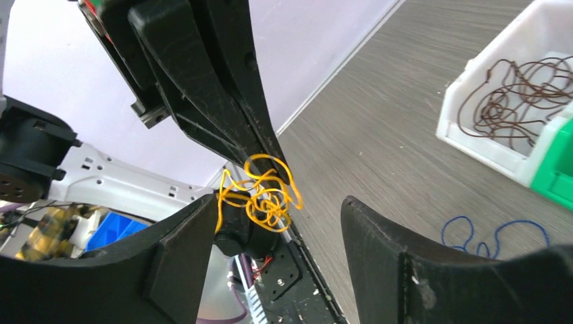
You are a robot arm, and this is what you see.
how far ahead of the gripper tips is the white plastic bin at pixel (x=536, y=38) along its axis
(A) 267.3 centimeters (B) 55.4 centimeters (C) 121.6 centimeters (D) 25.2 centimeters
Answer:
D
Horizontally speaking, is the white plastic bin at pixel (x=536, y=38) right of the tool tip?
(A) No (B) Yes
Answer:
B
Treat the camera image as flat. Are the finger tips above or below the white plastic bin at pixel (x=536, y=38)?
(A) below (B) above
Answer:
A
